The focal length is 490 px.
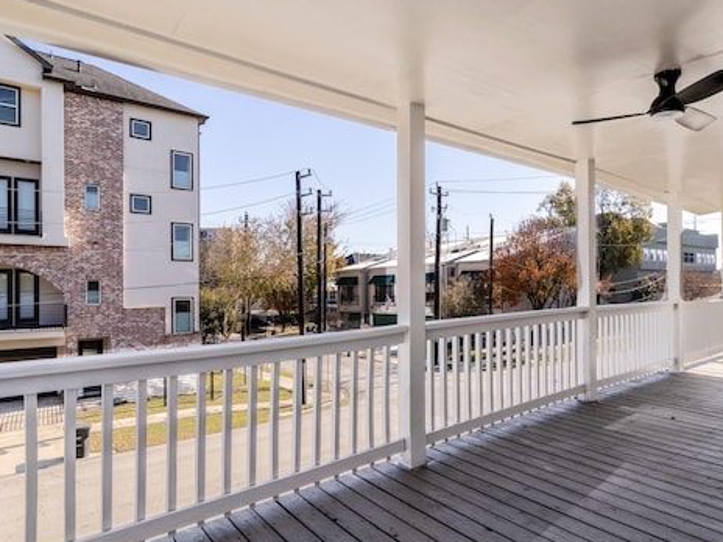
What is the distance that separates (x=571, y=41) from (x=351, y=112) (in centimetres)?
151

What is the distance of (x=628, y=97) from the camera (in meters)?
2.93

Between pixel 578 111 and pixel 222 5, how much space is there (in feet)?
7.78

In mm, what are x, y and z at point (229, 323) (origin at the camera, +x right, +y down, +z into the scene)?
(-1022, 410, 3990)

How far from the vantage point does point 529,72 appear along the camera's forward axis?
2.62 metres

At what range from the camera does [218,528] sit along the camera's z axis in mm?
2465

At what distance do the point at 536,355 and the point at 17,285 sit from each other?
3.63 meters

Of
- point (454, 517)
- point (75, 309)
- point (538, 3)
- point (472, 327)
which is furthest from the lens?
point (472, 327)

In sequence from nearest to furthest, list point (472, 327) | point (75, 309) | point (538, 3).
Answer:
point (538, 3)
point (75, 309)
point (472, 327)

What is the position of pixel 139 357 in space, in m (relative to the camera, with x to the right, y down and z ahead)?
(-0.97, 0.38, 2.27)

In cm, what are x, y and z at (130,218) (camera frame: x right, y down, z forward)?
(-141, -32, 316)

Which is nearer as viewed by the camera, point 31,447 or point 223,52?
point 31,447

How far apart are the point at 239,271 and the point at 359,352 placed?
229cm

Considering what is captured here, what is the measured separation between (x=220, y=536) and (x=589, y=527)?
177 centimetres

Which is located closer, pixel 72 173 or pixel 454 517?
pixel 454 517

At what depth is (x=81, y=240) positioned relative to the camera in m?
2.99

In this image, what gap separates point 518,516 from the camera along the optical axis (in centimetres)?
242

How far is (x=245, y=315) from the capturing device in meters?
4.26

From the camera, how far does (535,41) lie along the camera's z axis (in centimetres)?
227

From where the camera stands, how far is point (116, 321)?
3117 millimetres

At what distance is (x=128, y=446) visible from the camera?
3.60 meters

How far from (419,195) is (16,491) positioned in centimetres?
320
